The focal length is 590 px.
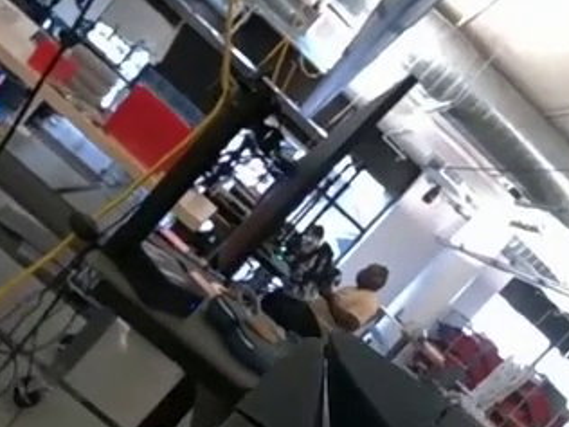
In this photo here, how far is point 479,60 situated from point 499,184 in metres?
1.03

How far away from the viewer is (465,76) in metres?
4.09

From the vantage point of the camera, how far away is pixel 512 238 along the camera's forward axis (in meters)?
4.60

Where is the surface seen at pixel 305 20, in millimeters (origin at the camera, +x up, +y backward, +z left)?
(1506, -4702, -162)

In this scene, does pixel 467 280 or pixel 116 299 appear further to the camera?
pixel 467 280

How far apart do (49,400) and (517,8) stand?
3318 millimetres

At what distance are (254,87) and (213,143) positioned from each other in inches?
4.74

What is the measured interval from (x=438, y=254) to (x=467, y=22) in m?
1.70

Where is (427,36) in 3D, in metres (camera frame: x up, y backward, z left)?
(1.196, -4.073, -0.975)

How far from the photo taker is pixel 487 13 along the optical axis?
3.84 metres

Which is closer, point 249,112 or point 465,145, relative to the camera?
point 249,112

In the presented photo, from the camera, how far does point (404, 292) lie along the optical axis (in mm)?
4543

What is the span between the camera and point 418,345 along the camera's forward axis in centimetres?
448.4

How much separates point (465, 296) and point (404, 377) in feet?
15.54

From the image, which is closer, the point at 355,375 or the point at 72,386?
the point at 355,375

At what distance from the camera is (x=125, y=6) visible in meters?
4.05

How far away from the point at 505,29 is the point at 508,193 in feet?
4.37

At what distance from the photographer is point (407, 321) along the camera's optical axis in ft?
14.82

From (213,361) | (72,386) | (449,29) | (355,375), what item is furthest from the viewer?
(449,29)

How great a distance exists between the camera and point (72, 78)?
2.37 metres

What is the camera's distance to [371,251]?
178.34 inches

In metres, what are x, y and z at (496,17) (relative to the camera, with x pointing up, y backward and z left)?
(1.244, -3.810, -1.347)

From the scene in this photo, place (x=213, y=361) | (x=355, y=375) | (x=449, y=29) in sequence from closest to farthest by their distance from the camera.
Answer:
(x=355, y=375) < (x=213, y=361) < (x=449, y=29)
